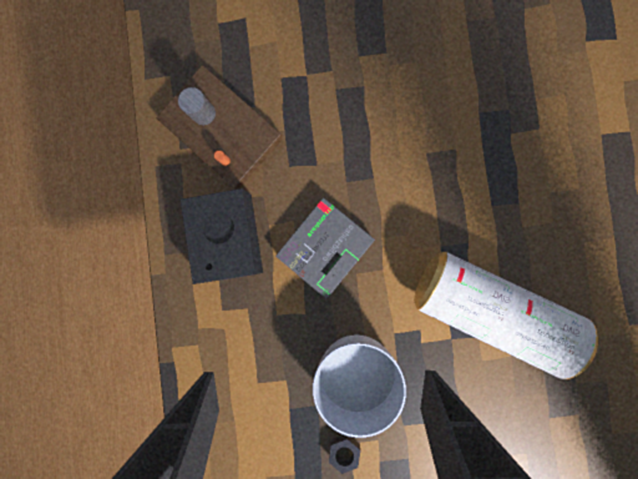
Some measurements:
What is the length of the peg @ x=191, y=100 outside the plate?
32 millimetres.
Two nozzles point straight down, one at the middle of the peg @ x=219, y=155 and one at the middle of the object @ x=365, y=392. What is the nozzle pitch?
222 millimetres.
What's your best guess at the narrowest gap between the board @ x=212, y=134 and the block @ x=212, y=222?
6 millimetres.
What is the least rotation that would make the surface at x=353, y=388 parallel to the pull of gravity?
90°.
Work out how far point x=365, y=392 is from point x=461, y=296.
122 millimetres.
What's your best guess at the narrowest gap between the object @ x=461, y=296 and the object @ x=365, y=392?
42 millimetres.
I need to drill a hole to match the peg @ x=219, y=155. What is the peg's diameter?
8 millimetres.
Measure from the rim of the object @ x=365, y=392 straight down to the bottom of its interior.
44 millimetres.
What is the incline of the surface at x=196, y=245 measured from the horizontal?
0°.
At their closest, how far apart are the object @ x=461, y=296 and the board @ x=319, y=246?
52 millimetres.
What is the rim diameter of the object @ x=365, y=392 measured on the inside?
69 millimetres.
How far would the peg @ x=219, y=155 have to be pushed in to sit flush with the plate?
19 millimetres.
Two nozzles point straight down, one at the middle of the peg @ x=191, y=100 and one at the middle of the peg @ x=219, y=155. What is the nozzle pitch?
47 millimetres.
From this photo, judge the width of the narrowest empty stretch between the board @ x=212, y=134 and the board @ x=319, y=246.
66 millimetres.
